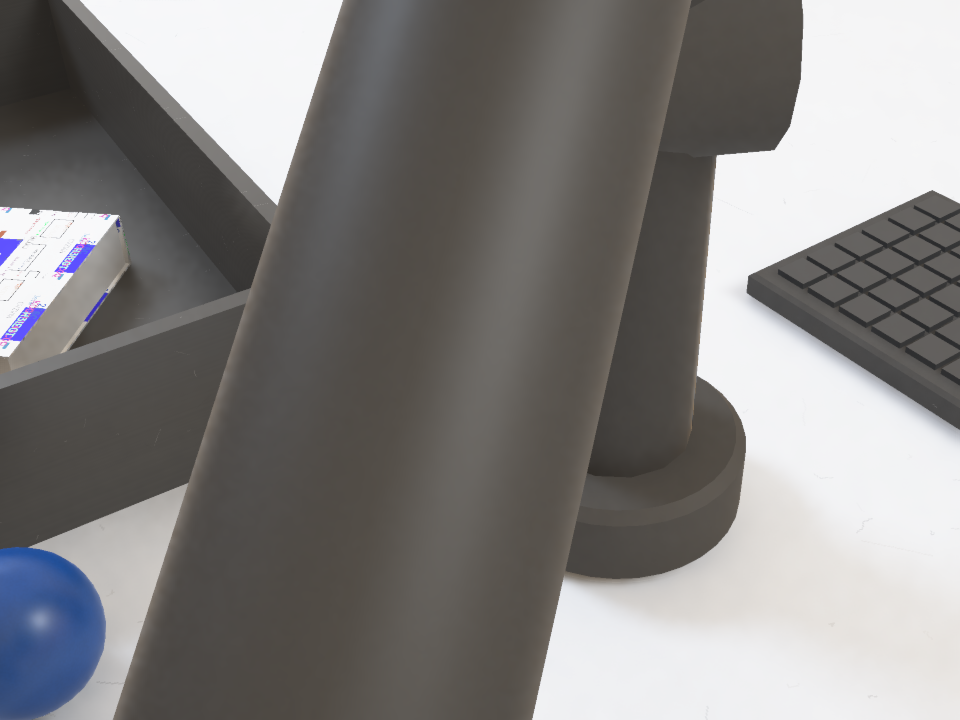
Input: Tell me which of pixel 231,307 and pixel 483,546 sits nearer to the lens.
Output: Pixel 483,546.
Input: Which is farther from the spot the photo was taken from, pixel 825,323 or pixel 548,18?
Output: Pixel 825,323.
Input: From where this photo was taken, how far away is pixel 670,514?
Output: Roughly 0.443 meters.
